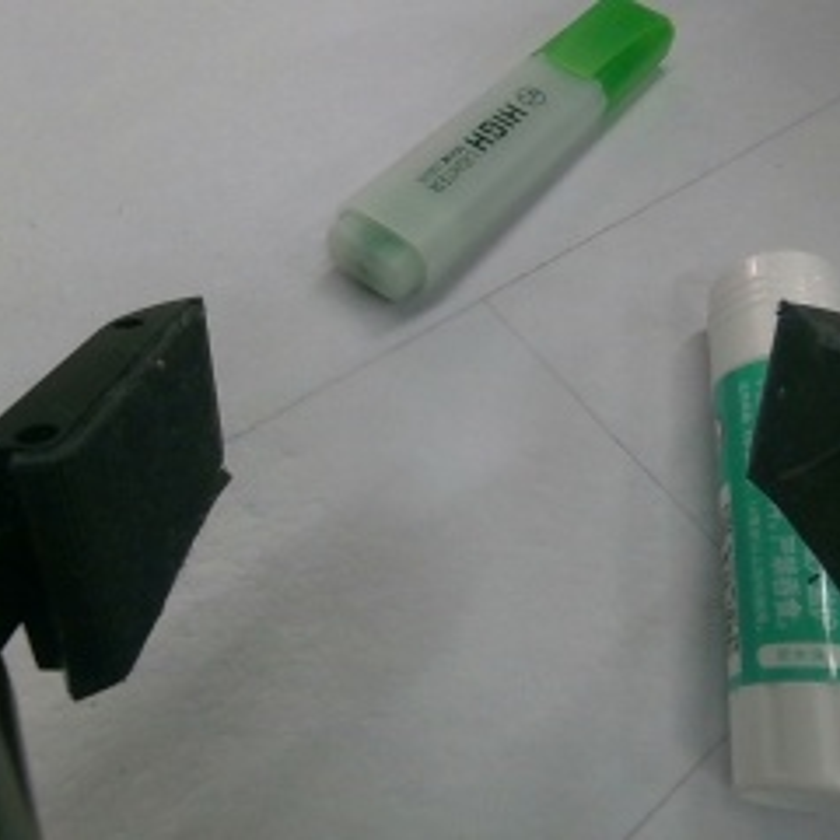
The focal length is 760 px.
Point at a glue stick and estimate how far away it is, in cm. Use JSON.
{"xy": [789, 579], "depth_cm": 11.5}
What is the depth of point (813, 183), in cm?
19.5
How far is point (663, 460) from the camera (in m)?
0.149
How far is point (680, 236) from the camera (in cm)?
18.0
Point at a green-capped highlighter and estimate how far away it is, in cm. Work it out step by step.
Pixel: (495, 148)
Opposite edges: (470, 110), (541, 183)
Span in pixels = √((541 - 470)² + (183 - 110)²) = 102 px
True span ≈ 2.3 cm
Depth = focal length × true span / span in pixels = 760 × 2.3 / 102 = 17.1 cm
